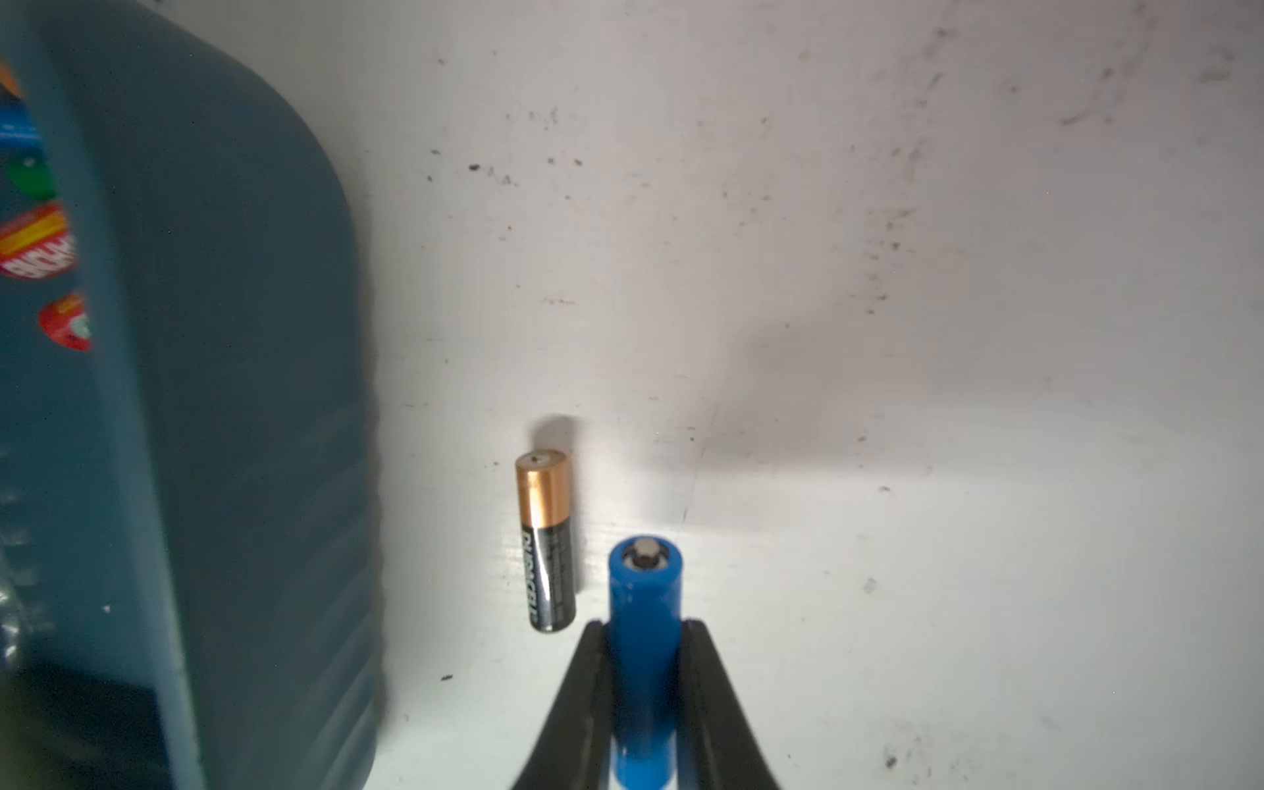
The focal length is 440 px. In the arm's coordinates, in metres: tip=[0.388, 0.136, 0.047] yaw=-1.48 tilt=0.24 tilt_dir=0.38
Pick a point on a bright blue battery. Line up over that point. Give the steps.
Bright blue battery: at (645, 589)
Spot straight below the gripper: (634, 647)
Gap right in the picture ≈ 0.003 m
Gap up in the picture ≈ 0.022 m
Picture right, in the arm's axes = (cos(yaw), sin(yaw)) = (cos(-1.48), sin(-1.48)) = (0.091, -0.996)
Picture up, in the arm's axes = (-sin(yaw), cos(yaw)) = (0.996, 0.091)
Move = gap right · picture right + gap up · picture up = 0.003 · (0.091, -0.996) + 0.022 · (0.996, 0.091) = (0.022, -0.001) m
Target = tip + move = (0.388, 0.136) + (0.022, -0.001) = (0.410, 0.135) m
Length of the move = √(0.022² + (-0.001)²) = 0.022 m
Already lined up (within 0.02 m)? 0.022 ≥ 0.02, so no
